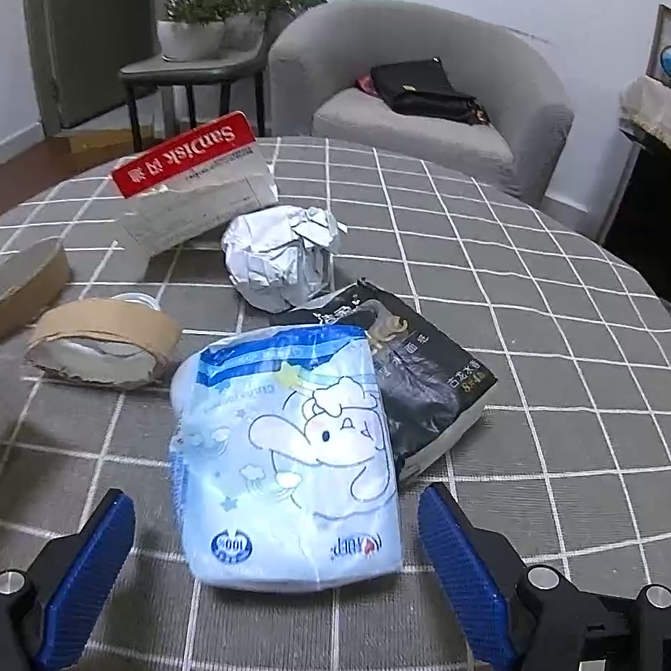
**From this view, does the blue tissue pack appear narrower than 100 mm?**
yes

**Would a person carrying the black packet over to the blue tissue pack have to move it toward the right or the left side of the photo?**
left

